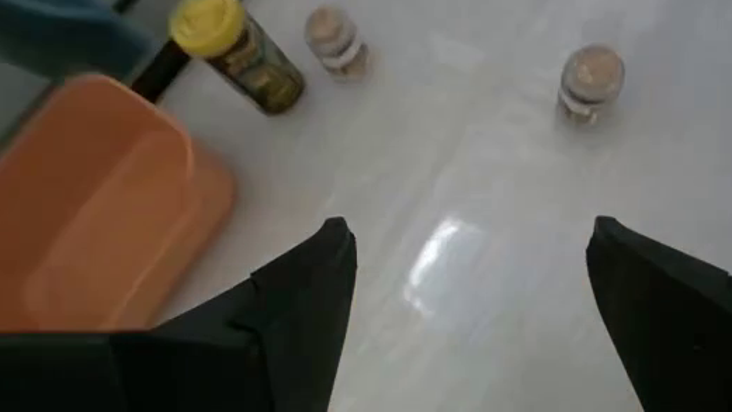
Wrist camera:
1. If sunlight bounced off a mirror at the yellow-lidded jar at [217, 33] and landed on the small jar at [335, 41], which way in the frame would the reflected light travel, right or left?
right
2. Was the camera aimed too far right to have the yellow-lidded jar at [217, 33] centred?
yes
